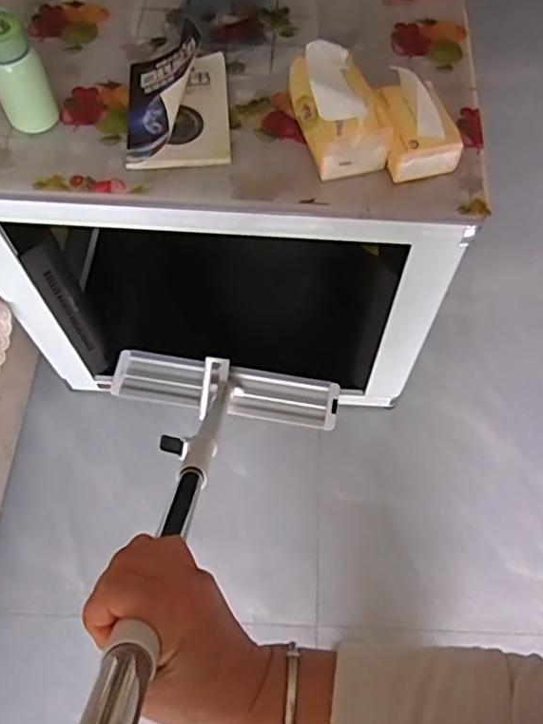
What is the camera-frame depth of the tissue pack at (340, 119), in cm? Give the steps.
Opposite edges: (311, 41), (365, 174)
Physical size across the view ≈ 19.5 cm
Apparent size = √((365 - 311)² + (174 - 41)²) = 144 px
Focal length ≈ 620 px
Depth = focal length · physical size / apparent size = 620 · 19.5 / 144 = 84.0 cm
